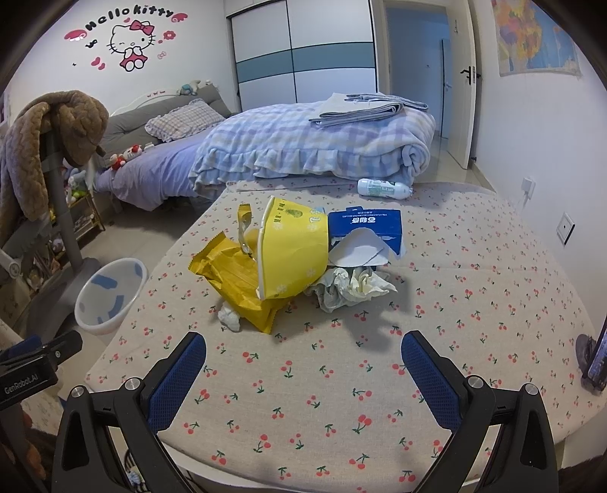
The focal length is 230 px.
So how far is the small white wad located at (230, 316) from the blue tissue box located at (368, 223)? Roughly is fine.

They're about 7 inches apart.

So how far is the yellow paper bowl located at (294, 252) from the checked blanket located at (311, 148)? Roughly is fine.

They're about 14 inches apart.

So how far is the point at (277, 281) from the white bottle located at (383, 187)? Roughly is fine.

They're about 13 inches apart.

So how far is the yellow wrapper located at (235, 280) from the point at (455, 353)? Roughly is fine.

They're about 10 inches apart.

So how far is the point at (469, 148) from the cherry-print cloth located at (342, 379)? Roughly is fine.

They're about 91 inches apart.

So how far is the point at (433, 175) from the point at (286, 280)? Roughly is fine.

They're about 72 inches apart.

